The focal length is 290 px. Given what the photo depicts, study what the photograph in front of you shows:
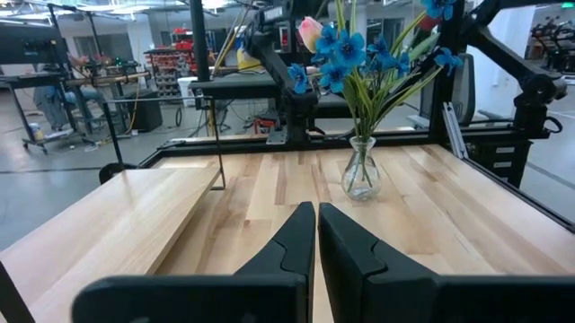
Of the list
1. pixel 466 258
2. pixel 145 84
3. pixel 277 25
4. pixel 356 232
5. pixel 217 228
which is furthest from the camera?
pixel 145 84

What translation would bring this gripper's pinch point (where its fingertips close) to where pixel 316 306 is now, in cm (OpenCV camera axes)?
(2.1, 14.6, 22.7)

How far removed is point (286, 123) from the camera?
0.835 metres

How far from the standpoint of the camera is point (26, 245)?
0.395 meters

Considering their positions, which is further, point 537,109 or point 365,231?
point 537,109

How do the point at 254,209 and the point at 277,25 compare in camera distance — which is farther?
the point at 277,25

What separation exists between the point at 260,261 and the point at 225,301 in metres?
0.028

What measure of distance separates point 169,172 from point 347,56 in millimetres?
434

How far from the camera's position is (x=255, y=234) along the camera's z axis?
1.579 ft

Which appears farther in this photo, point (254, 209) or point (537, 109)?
point (537, 109)

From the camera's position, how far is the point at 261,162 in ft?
2.523

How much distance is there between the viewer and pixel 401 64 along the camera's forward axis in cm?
38.2

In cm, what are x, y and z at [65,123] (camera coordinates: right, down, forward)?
(-318.2, -58.5, 406.7)

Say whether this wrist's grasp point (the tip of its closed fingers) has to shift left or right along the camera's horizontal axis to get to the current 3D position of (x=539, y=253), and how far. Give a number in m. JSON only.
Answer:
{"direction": "right", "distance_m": 0.327}

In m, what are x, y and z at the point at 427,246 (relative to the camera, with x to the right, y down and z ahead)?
(0.200, 0.119, 0.422)

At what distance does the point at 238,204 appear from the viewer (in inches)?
22.91

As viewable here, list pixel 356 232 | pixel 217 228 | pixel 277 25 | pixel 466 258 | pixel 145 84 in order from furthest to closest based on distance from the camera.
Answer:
pixel 145 84, pixel 277 25, pixel 217 228, pixel 466 258, pixel 356 232

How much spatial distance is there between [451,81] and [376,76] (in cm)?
47.3

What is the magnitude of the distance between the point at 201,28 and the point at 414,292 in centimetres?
115.2

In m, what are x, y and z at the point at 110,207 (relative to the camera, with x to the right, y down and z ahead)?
(-0.306, 0.073, 0.491)

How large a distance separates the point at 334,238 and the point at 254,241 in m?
0.406

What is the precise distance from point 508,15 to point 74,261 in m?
4.441

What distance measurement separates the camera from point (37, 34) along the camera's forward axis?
3.463 meters

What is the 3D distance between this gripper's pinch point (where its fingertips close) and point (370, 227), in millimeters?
396

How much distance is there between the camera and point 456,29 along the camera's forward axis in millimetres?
683

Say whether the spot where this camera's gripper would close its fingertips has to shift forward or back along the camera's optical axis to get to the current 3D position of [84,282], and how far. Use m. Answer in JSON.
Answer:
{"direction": "forward", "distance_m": 0.213}

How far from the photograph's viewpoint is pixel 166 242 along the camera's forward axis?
0.386m
